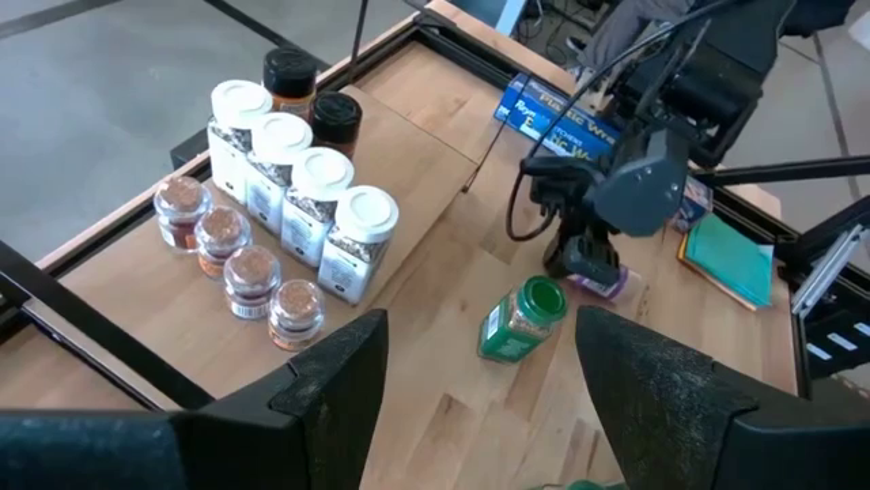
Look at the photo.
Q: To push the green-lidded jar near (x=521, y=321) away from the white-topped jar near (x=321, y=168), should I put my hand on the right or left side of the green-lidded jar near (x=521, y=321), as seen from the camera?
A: left
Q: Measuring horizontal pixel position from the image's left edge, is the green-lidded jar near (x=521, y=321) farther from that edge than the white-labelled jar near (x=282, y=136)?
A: yes
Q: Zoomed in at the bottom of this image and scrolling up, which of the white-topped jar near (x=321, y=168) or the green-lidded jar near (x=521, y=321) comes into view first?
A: the green-lidded jar
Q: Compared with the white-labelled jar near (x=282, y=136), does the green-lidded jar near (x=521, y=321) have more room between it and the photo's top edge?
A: yes
